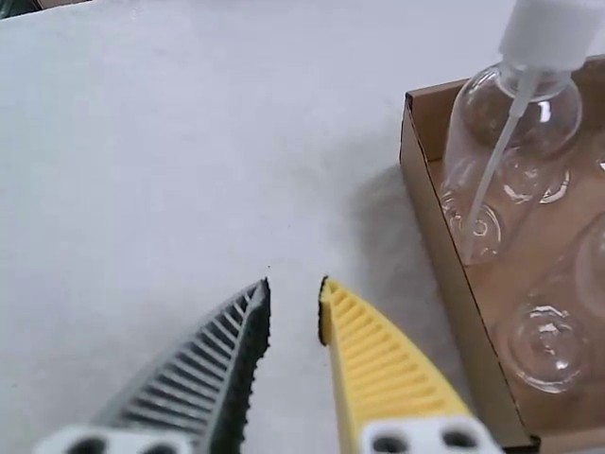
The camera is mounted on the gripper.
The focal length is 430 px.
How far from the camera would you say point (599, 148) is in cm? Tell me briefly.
Looking through the camera, point (599, 148) is about 27.7 centimeters away.

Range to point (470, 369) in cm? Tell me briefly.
The scene depth at point (470, 369) is 20.8 centimeters.

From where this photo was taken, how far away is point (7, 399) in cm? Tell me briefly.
Point (7, 399) sits 23.6 centimeters from the camera.

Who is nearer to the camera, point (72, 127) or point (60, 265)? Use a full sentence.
Comparing how far point (72, 127) and point (60, 265) are from the camera, the nearer is point (60, 265).

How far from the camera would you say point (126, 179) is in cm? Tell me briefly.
In camera coordinates, point (126, 179) has a depth of 29.6 centimeters.

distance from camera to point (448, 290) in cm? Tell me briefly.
The distance between the lens and point (448, 290) is 22.0 centimeters.

